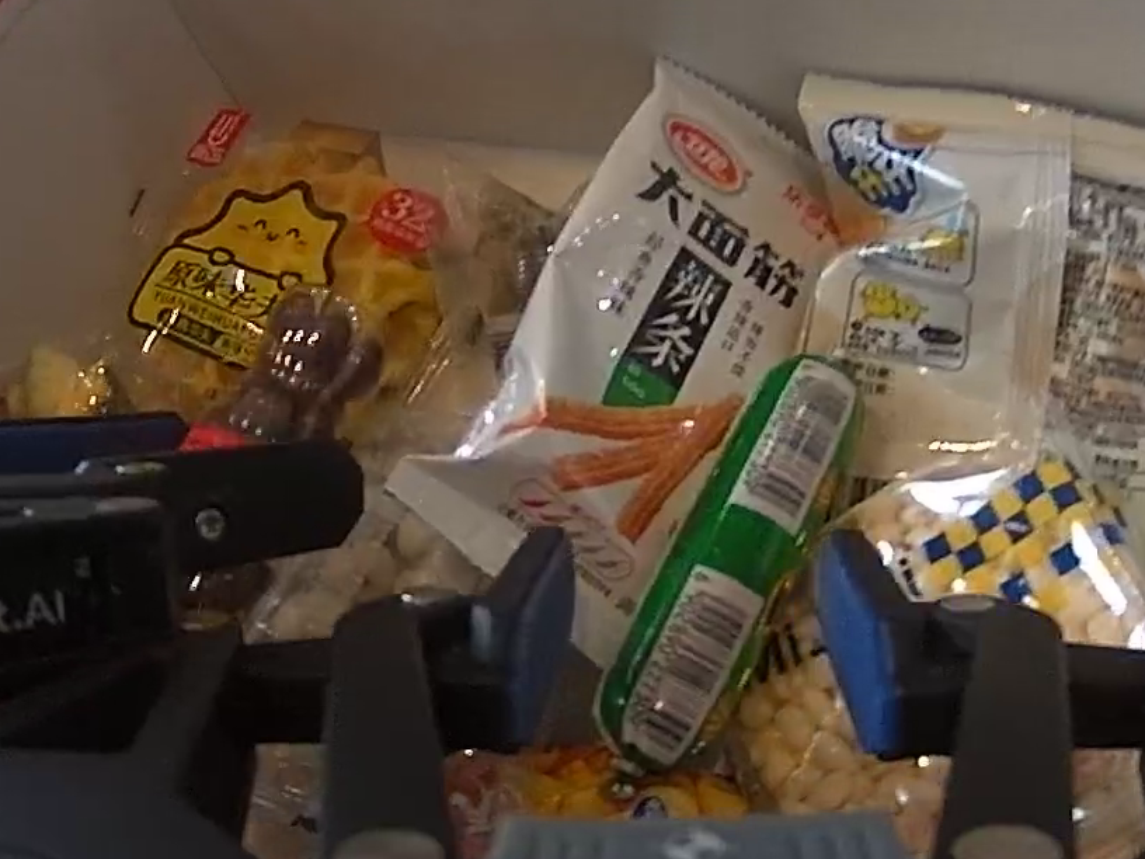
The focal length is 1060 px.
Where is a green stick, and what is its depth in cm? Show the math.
Position in the image: (724, 567)
Edges: (678, 535), (781, 587)
Span in pixels = √((781 − 678)² + (587 − 535)²) = 115 px
Actual span ≈ 2.0 cm
Distance = focal length × actual span ÷ span in pixels = 1060 × 2.0 ÷ 115 = 18.4 cm
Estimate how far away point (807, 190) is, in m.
0.24
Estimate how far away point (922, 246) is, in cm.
20.3
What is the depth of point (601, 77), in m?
0.25
